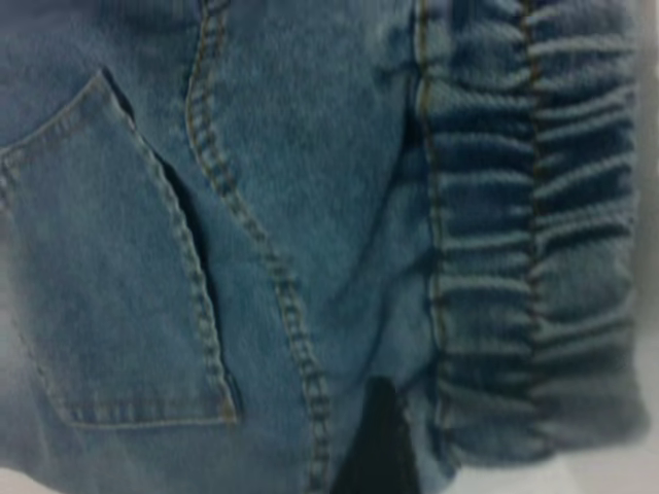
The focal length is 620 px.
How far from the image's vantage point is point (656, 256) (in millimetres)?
136
